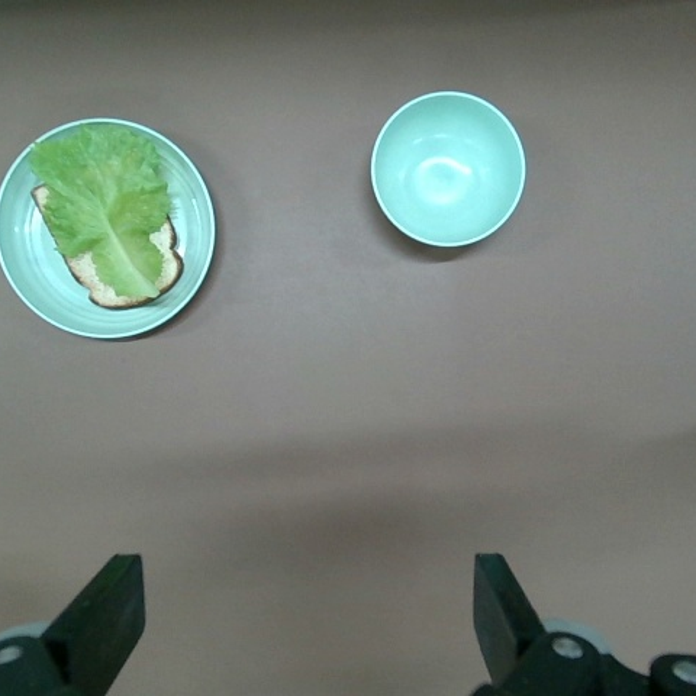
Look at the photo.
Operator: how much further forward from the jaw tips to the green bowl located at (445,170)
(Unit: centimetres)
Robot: ~38.2 centimetres
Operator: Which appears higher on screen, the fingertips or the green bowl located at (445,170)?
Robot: the green bowl located at (445,170)
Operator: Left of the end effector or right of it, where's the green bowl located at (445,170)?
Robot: right
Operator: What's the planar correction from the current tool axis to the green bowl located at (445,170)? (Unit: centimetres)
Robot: 10.4 centimetres to the right, 20.2 centimetres up
